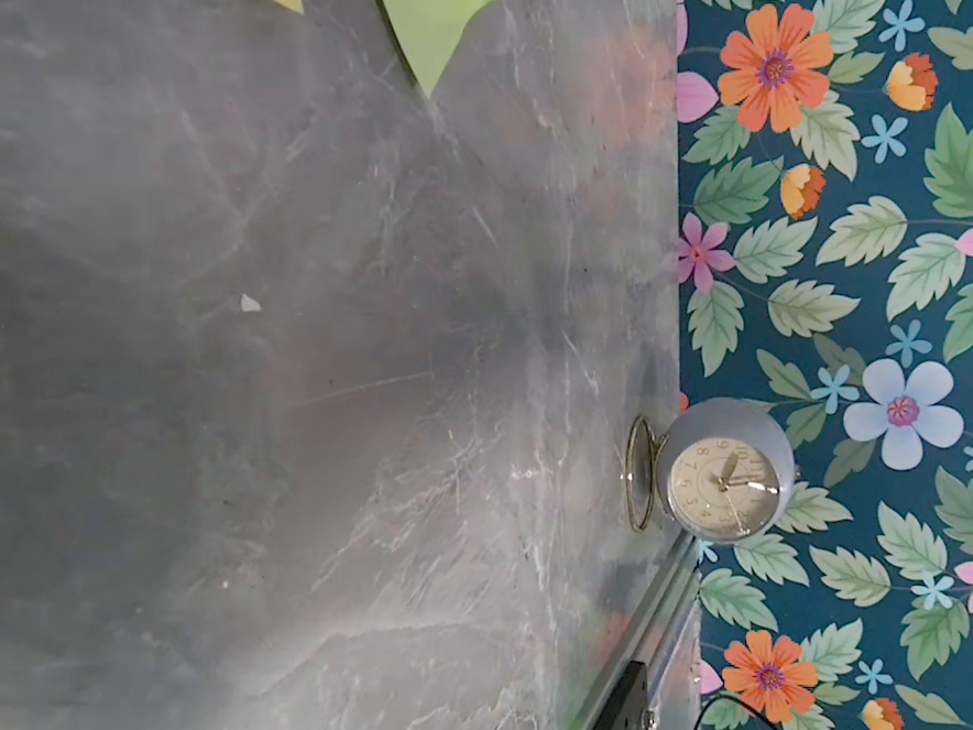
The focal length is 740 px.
Let's figure out how wide the small round clock at (x=723, y=459) is.
A) 0.161m B) 0.298m C) 0.087m
C
Estimate the camera's range to the small round clock at (x=723, y=459).
A) 0.464m B) 1.177m C) 0.739m D) 1.874m
A
